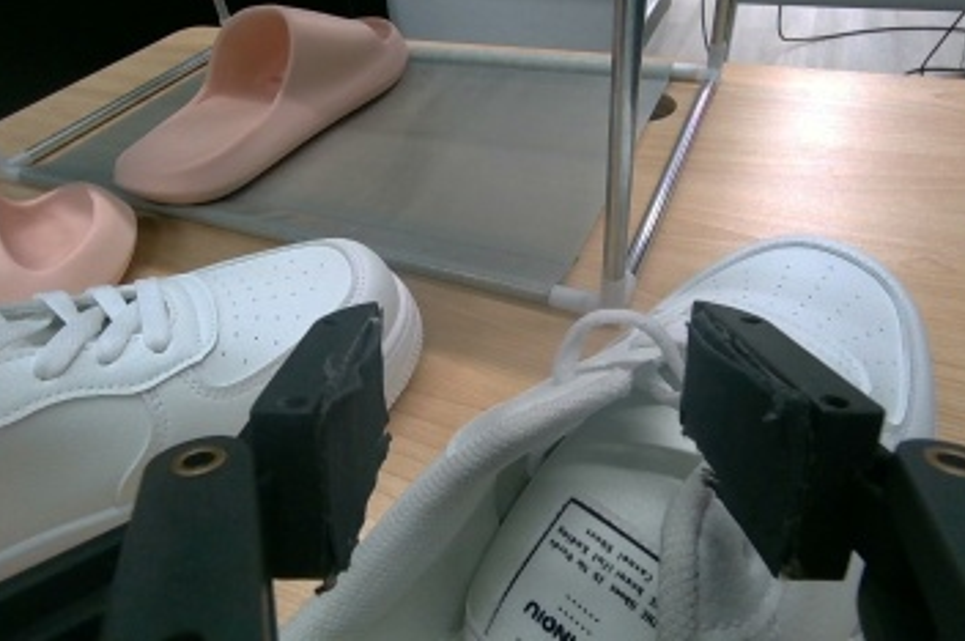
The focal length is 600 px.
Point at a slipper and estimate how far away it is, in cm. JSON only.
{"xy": [302, 67], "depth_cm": 41.2}
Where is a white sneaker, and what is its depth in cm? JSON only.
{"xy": [58, 384], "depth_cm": 18.1}
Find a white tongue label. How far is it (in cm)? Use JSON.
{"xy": [585, 584], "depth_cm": 13.9}
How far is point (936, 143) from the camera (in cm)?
35.2
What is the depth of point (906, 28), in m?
1.862
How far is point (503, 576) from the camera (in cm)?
14.8
